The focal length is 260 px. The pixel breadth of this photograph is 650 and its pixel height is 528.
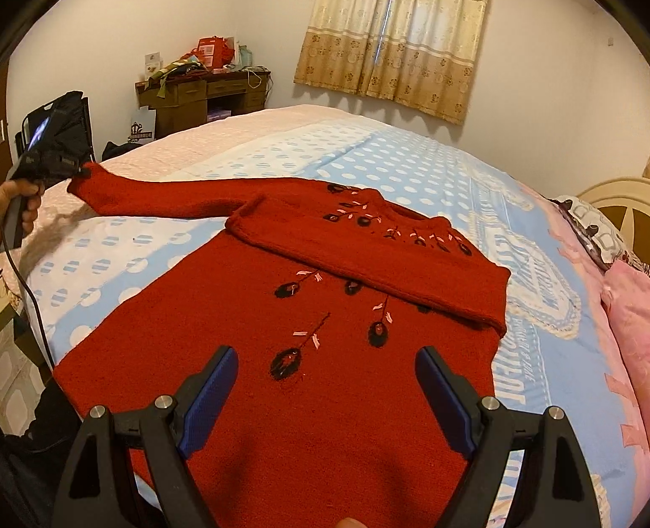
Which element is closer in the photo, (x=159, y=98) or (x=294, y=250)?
(x=294, y=250)

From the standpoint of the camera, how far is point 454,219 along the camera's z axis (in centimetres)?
48.1

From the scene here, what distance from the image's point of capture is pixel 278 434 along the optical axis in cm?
14.1

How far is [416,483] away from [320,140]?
826 mm

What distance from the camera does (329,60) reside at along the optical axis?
1.76 metres

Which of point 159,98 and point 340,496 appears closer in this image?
point 340,496

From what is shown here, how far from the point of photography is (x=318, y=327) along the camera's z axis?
227mm

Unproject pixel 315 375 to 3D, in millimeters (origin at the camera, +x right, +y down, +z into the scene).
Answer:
(-7, 85, 185)

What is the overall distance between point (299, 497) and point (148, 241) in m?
0.34

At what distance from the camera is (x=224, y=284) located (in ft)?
0.82

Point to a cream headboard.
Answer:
(618, 199)

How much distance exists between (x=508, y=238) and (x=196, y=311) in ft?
1.99

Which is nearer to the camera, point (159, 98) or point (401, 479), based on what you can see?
point (401, 479)

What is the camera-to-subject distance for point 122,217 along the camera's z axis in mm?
323

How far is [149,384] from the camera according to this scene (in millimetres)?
146

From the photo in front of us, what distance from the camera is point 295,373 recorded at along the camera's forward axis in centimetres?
18.4

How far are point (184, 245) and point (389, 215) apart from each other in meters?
0.33

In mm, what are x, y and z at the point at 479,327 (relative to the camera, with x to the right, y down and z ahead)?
(176, 70, 252)

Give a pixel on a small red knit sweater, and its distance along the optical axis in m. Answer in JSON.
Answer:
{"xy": [306, 325], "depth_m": 0.226}
